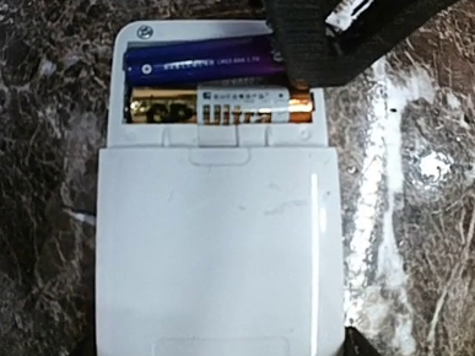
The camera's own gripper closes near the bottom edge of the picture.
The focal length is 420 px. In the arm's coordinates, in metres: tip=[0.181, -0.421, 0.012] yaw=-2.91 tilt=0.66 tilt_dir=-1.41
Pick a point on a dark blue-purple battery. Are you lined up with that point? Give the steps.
Dark blue-purple battery: pixel (174, 64)
Going straight down, the gripper lands at: (221, 353)
Offset right in the picture: about -0.011 m
Offset up in the picture: about 0.069 m
Picture right, in the arm's axes = (cos(yaw), sin(yaw)) = (cos(-2.91), sin(-2.91)) = (-0.973, -0.230)
Picture up, in the arm's axes = (-sin(yaw), cos(yaw)) = (0.230, -0.973)
Move = offset right * picture right + offset up * picture up = -0.011 * (-0.973, -0.230) + 0.069 * (0.230, -0.973) = (0.027, -0.065) m
Target = tip + move = (0.181, -0.421) + (0.027, -0.065) = (0.208, -0.486) m
Length of the move = sqrt(0.027^2 + (-0.065)^2) = 0.070 m
Lined up (within 0.02 m)? 0.070 >= 0.02, so no
